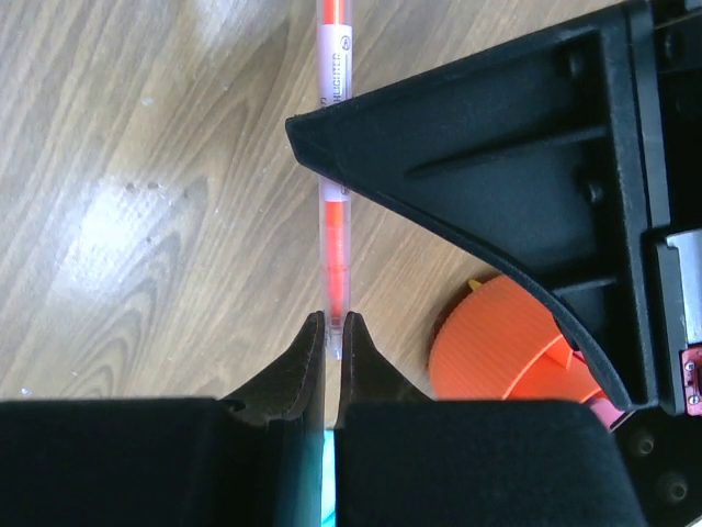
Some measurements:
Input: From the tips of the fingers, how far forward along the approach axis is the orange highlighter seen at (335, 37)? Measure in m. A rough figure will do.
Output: about 0.04m
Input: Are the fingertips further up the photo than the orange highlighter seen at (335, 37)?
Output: no
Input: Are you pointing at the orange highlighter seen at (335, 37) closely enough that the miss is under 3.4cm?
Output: no
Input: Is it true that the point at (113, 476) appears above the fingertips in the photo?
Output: no
